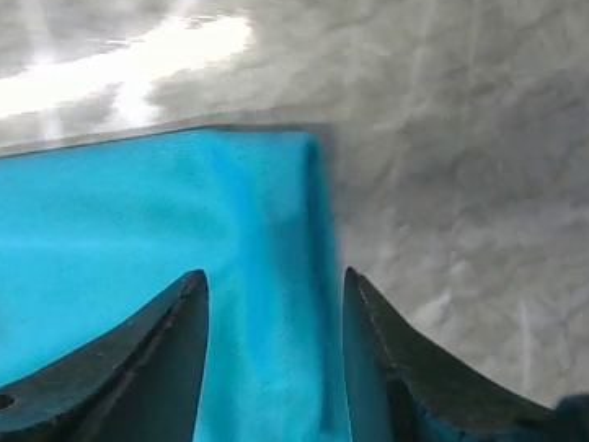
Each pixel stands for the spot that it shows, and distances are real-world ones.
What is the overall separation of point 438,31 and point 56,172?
0.386 ft

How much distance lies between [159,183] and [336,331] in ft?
0.227

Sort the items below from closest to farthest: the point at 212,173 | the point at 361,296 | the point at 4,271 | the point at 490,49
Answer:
the point at 361,296 < the point at 490,49 < the point at 212,173 < the point at 4,271

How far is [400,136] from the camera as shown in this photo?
174mm

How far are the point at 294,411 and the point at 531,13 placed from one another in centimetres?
13.4

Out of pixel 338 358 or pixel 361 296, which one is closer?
pixel 361 296

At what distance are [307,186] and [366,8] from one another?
0.050 m

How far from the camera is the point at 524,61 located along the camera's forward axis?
6.40 inches

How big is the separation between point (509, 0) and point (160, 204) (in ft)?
0.364

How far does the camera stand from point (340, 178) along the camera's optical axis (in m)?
0.180

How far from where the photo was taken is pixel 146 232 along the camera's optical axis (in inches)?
7.65

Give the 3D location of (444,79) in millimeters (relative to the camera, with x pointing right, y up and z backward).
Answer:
(39, 37, -167)

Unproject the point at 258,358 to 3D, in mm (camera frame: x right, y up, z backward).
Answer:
(-11, -42, -200)

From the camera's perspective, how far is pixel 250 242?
0.617 feet

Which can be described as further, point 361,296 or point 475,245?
point 475,245

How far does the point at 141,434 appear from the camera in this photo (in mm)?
89

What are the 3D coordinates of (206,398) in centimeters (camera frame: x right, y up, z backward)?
(-2.8, -5.7, -20.7)

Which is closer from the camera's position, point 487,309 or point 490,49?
point 490,49

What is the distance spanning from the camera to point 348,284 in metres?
0.137

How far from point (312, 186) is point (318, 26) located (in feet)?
0.142

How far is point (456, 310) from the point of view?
7.35 inches

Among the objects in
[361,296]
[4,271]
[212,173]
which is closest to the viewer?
[361,296]

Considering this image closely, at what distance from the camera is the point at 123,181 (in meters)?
0.190
